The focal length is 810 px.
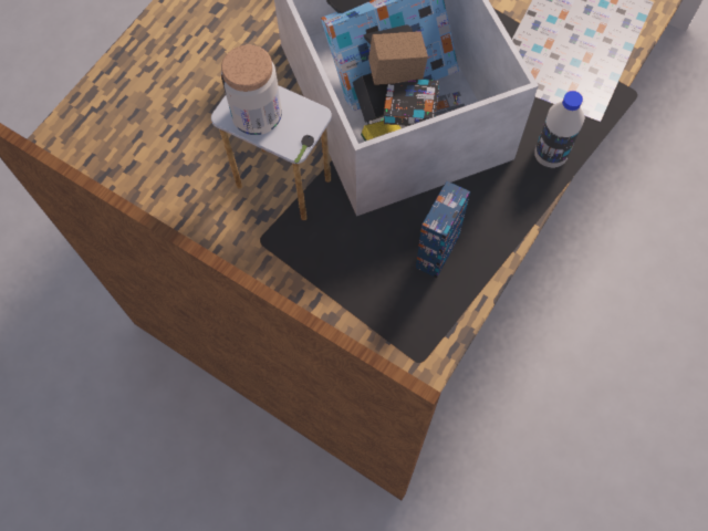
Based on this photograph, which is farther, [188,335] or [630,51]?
[188,335]

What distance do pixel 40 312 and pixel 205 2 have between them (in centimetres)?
117.9

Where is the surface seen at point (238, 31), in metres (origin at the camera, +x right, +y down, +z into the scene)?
(-0.226, -0.457, 1.574)

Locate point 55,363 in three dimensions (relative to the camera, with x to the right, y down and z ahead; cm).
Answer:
(-85.4, 28.1, 228.9)

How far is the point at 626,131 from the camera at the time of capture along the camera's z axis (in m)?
2.563

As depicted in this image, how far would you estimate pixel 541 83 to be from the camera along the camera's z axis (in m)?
1.514

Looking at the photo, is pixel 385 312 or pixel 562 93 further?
pixel 562 93

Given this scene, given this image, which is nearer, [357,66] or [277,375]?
[357,66]

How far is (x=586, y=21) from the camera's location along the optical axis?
5.142ft

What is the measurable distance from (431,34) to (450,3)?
0.282 feet

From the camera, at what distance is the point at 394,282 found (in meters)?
1.363

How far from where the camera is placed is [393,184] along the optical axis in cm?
135.7

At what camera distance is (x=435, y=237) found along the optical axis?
48.55 inches

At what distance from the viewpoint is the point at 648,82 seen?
8.636ft

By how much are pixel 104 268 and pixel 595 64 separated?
111.8 cm

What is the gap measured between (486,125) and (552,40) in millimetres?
364

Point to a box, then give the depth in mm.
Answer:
[441,228], 1217 mm

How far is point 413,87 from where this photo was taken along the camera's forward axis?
4.389 feet
